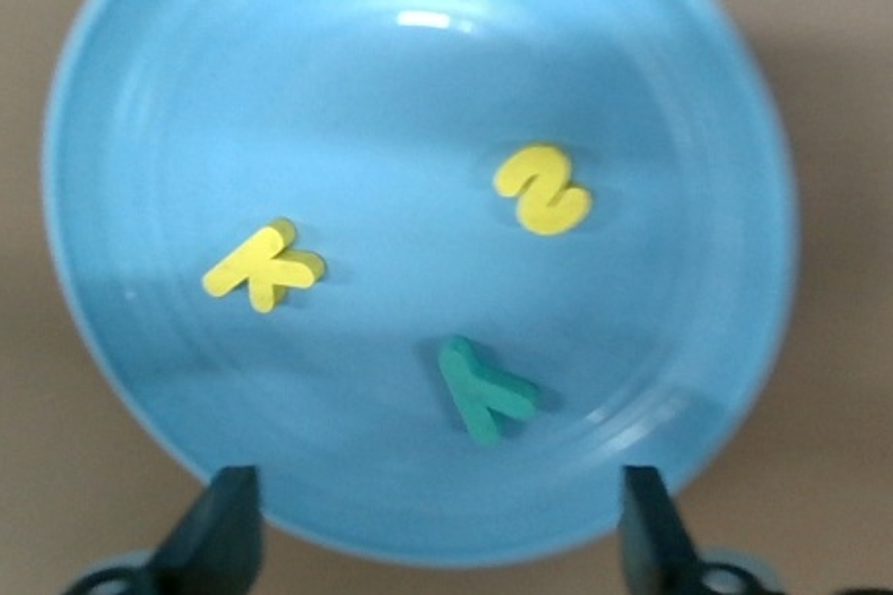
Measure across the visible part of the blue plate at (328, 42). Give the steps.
Actual size ≈ 19.5 cm
Edge pixels: (46, 201), (793, 201)
Size in the image = 793 - 46 = 747 px
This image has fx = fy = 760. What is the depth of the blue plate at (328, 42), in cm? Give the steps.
Depth = focal length · actual size / size in the image = 760 · 19.5 / 747 = 19.8 cm
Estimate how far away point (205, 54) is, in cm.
19.9
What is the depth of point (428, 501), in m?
0.232
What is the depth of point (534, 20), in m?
0.190
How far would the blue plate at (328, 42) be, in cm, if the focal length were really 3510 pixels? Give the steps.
Depth = focal length · actual size / size in the image = 3510 · 19.5 / 747 = 91.6 cm
